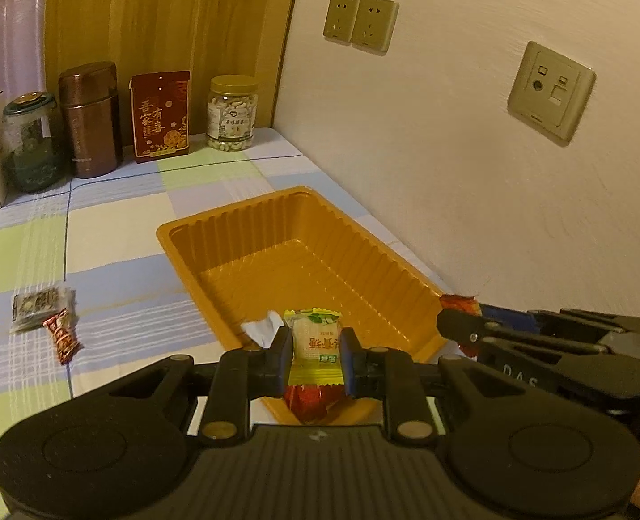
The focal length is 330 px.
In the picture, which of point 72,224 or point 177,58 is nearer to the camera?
point 72,224

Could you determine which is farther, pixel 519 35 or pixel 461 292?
pixel 461 292

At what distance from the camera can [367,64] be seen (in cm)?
46.2

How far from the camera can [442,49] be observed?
346 millimetres

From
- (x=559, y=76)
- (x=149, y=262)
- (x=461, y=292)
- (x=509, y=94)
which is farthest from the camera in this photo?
(x=461, y=292)

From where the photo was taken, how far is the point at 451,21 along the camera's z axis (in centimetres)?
31.7

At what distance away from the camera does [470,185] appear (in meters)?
0.379

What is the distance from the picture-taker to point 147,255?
383mm

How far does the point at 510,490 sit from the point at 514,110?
373mm

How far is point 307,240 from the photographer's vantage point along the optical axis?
0.446 m

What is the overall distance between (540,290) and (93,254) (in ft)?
1.816

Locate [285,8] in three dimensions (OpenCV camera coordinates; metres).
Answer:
(-0.073, -0.532, 0.560)

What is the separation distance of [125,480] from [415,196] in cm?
47.0

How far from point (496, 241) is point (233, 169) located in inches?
17.62

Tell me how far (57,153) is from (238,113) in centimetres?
35.2

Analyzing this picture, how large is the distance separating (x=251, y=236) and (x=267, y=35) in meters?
0.481

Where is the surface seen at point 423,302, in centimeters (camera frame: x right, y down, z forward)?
(10.9, 4.5, 34.1)

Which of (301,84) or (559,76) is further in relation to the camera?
(301,84)

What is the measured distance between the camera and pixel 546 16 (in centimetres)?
21.7

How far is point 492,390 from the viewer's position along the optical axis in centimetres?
7.8

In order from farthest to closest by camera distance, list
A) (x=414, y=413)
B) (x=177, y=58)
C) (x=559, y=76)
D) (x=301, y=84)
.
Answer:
1. (x=301, y=84)
2. (x=177, y=58)
3. (x=559, y=76)
4. (x=414, y=413)

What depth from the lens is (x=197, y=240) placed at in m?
0.357

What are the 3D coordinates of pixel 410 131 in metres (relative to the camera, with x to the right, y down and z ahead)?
(0.128, -0.181, 0.436)
